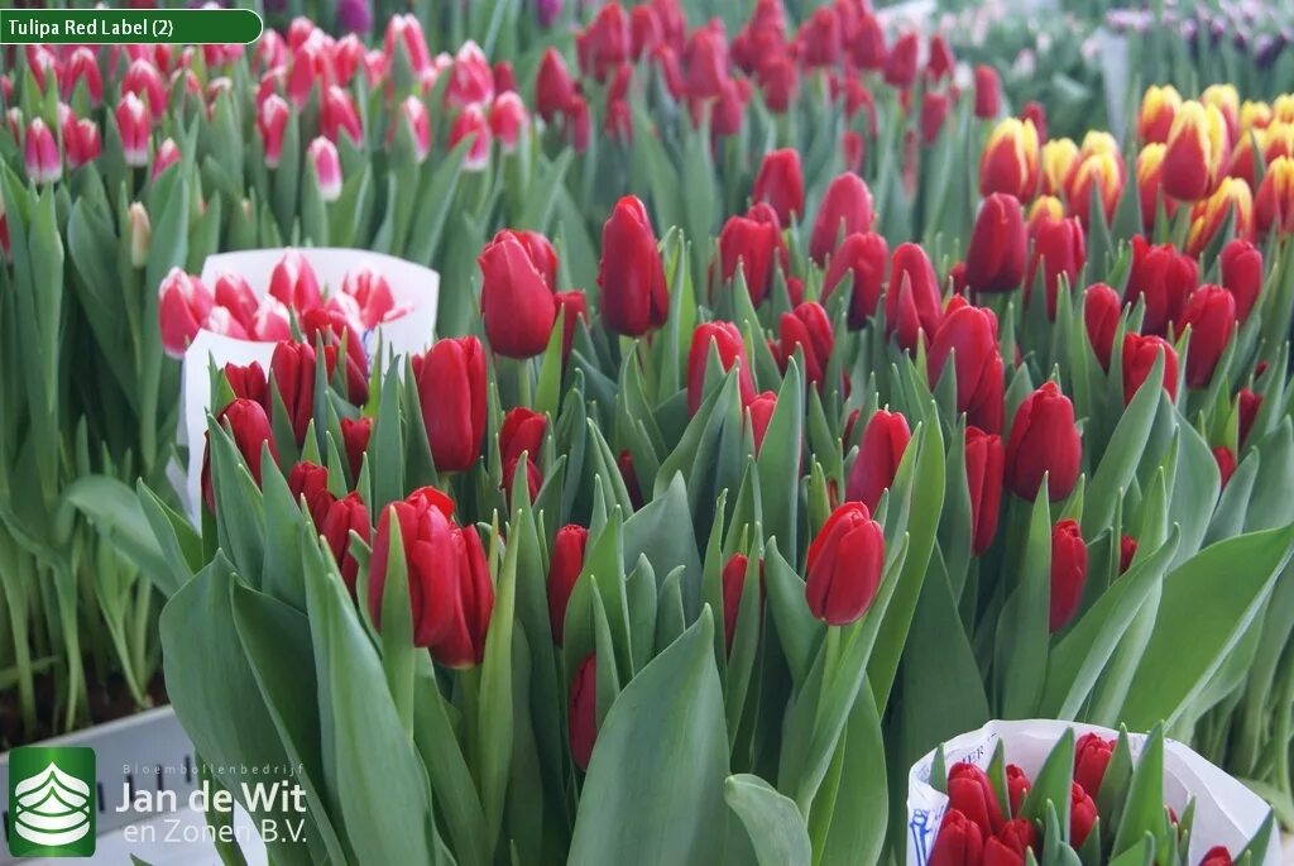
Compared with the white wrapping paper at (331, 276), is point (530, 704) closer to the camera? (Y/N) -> Y
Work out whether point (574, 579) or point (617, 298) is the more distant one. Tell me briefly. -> Ranking point (574, 579) and point (617, 298) by depth, the farther comes out as point (617, 298).
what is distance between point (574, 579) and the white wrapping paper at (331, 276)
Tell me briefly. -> The distance separating point (574, 579) and the white wrapping paper at (331, 276) is roughly 41.8 cm.
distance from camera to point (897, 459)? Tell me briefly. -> In this image, the depth of point (897, 459) is roughly 79.0 cm.
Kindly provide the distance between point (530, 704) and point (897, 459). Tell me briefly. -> The 3D distance between point (530, 704) and point (897, 459) comes to 16.5 cm.
